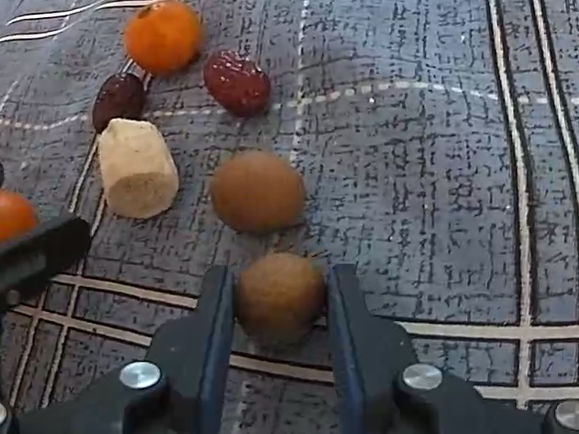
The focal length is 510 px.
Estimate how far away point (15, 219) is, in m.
0.16
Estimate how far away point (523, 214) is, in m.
0.12
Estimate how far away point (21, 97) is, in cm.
22.5
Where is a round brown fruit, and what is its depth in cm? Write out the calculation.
Location: (256, 191)
Opposite edges: (210, 192), (305, 192)
Apparent span = 305 - 210 = 95 px
Actual span ≈ 2.6 cm
Depth = focal length · actual span / apparent span = 510 · 2.6 / 95 = 14.0 cm
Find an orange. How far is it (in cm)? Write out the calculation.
Location: (165, 36)
Opposite edges: (138, 64), (193, 9)
Apparent span = √((193 - 138)² + (64 - 9)²) = 78 px
Actual span ≈ 3.0 cm
Depth = focal length · actual span / apparent span = 510 · 3.0 / 78 = 19.6 cm
